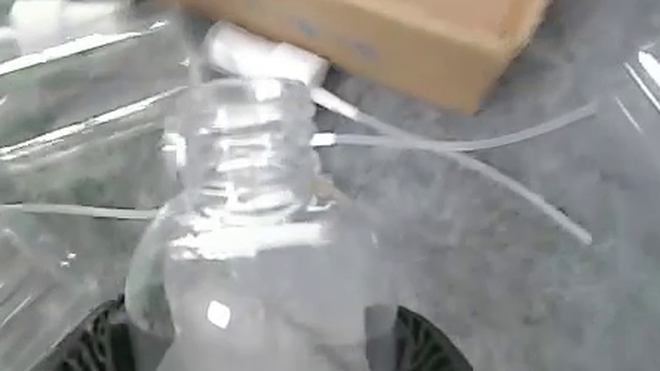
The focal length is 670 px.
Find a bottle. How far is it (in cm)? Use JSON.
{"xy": [261, 293], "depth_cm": 11.1}
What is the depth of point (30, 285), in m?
0.243
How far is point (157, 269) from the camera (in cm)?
11.5
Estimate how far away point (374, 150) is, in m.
0.246
